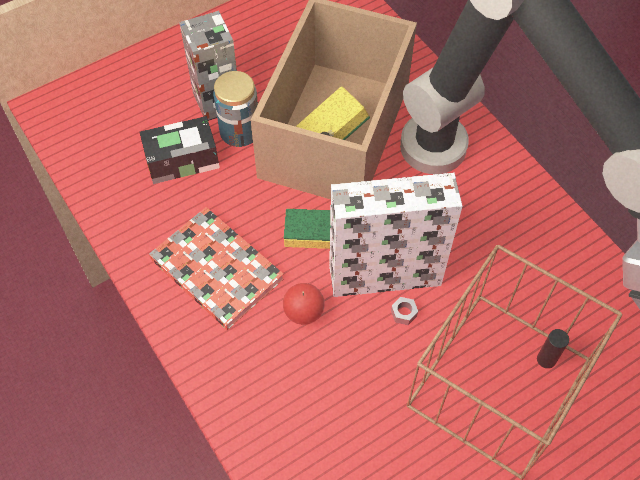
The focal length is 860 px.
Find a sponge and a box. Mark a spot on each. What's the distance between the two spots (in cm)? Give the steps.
Sponge: at (307, 228), depth ≈ 147.8 cm
Box: at (207, 56), depth ≈ 149.3 cm
Difference across the image ≈ 34.5 cm
Depth difference = 149.3 - 147.8 = 1.5 cm
Total distance = sqrt(difference across the image^2 + depth difference^2) = sqrt(34.5^2 + 1.5^2) = 34.5 cm
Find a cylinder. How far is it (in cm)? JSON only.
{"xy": [552, 348], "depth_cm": 132.1}
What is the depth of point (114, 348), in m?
2.234
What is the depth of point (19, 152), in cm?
255.0
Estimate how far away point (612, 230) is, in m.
2.416
